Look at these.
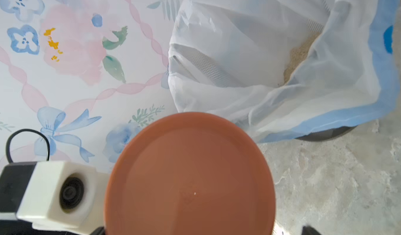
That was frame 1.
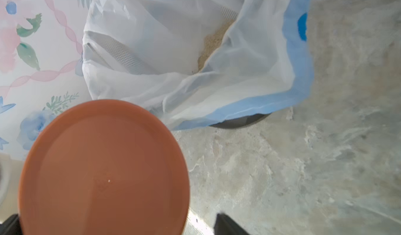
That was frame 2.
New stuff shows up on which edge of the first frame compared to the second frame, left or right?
left
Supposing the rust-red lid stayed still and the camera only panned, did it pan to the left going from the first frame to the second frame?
no
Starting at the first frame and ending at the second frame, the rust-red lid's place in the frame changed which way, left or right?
left
